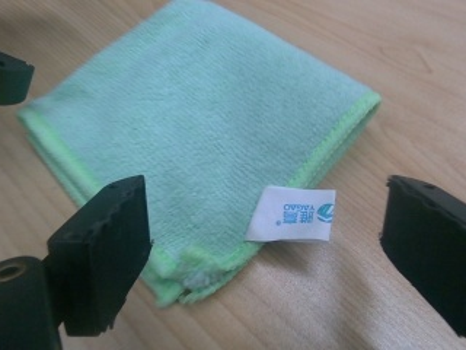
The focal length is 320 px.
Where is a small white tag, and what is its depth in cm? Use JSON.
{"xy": [293, 215], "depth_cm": 11.6}
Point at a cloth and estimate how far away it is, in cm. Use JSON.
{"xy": [201, 107], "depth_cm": 14.5}
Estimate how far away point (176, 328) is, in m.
0.117
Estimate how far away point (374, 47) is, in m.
0.187
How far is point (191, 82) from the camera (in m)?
0.151
